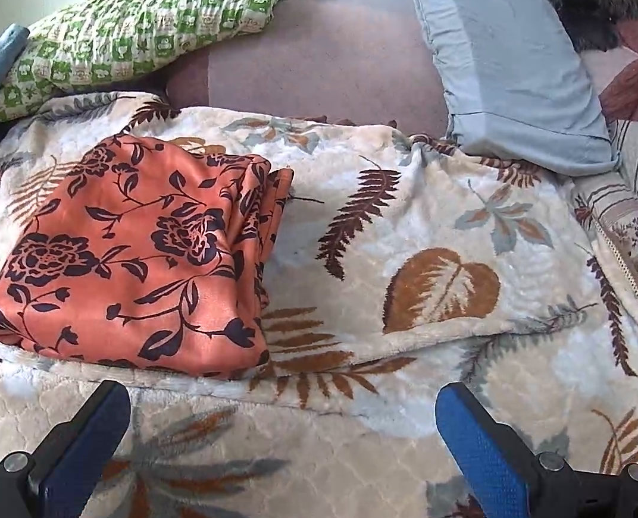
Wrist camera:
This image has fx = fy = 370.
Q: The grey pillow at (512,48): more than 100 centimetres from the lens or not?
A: no
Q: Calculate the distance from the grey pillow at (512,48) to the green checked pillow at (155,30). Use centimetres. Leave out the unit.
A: 59.9
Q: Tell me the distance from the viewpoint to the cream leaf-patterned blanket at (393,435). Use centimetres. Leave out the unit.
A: 24.0
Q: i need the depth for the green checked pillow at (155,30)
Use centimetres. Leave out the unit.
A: 47.3
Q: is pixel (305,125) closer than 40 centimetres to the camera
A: no
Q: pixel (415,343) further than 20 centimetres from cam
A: yes
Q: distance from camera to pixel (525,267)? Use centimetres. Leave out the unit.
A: 41.1
